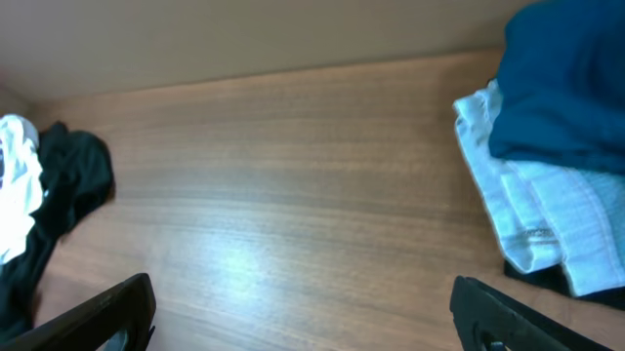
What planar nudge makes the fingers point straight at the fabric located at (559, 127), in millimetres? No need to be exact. 190mm right / 5mm up
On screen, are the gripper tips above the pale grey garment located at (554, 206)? no
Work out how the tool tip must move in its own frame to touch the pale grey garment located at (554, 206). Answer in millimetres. 182mm right / 48mm down / 133mm forward
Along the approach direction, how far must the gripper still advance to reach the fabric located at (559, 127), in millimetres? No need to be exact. 163mm
